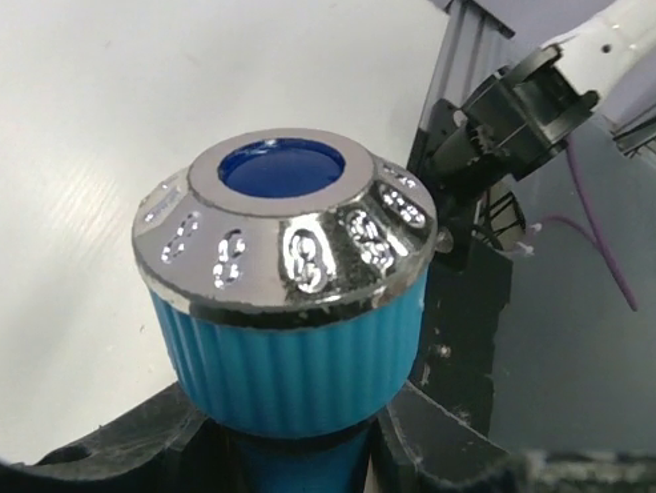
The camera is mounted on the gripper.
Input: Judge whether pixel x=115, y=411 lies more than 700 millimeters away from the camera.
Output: No.
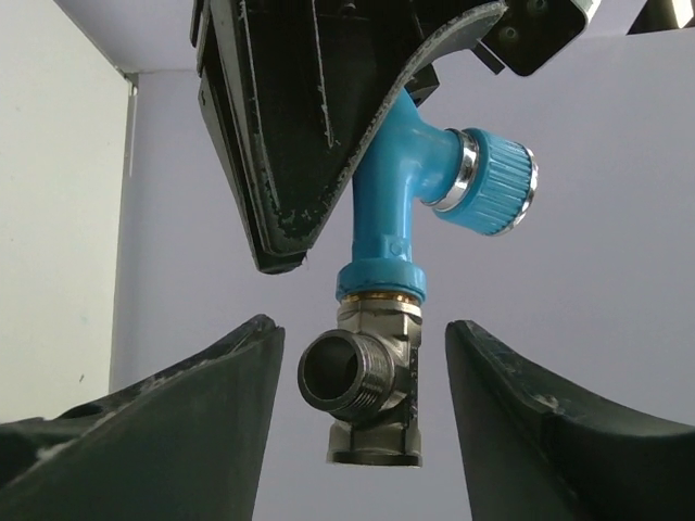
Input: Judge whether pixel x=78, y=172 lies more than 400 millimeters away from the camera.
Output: Yes.
